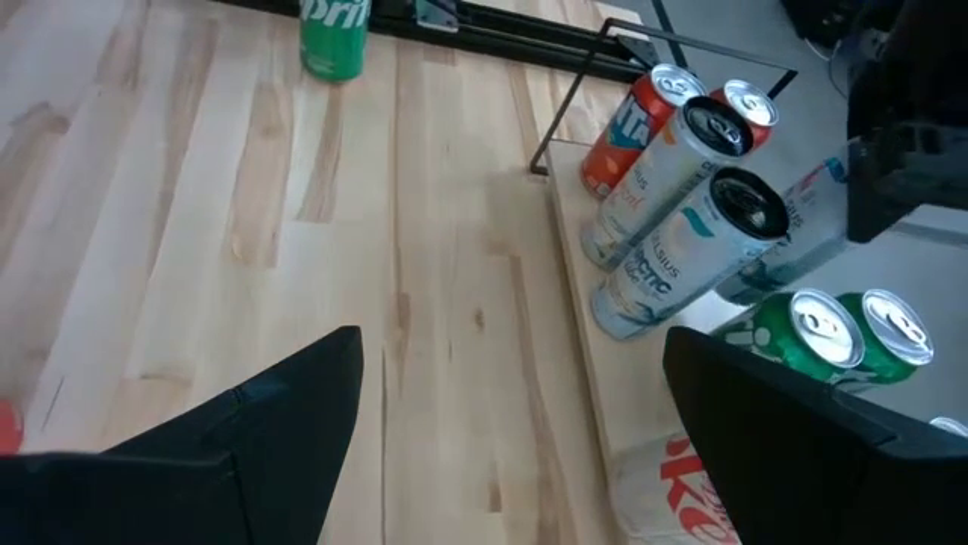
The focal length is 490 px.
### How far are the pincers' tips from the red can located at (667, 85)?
365 mm

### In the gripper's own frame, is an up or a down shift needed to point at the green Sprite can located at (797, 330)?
down

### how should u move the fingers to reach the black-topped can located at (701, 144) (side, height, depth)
right: 132 mm / up: 20 mm / forward: 231 mm

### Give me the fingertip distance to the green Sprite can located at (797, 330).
264 mm

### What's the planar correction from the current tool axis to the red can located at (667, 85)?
right: 142 mm / up: 56 mm

